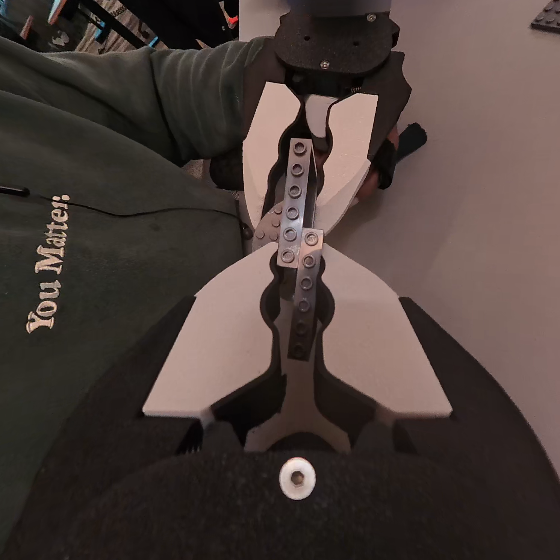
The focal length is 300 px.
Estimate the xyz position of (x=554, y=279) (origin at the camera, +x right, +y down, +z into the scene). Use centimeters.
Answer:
(16.8, -0.1, 17.4)

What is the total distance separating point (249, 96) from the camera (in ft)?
0.605

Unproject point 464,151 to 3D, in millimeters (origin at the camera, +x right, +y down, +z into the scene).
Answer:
(146, -102, 222)

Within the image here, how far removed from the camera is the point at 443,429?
0.060m

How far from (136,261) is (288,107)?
0.601 feet

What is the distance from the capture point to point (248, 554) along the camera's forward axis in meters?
0.044

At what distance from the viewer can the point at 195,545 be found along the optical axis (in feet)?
0.149

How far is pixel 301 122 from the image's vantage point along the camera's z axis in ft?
0.601

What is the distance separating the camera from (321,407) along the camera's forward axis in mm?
77

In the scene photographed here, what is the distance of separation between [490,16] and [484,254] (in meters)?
0.206

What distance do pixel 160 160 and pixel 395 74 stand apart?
260 millimetres

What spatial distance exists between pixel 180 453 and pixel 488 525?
52mm

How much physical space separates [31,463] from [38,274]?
0.125m

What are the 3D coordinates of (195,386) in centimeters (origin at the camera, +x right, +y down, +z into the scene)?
(-1.8, 2.3, 7.1)

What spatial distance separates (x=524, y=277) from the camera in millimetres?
183

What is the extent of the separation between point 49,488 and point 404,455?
61mm

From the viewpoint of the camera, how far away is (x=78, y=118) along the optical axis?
11.92 inches

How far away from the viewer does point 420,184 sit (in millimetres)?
240
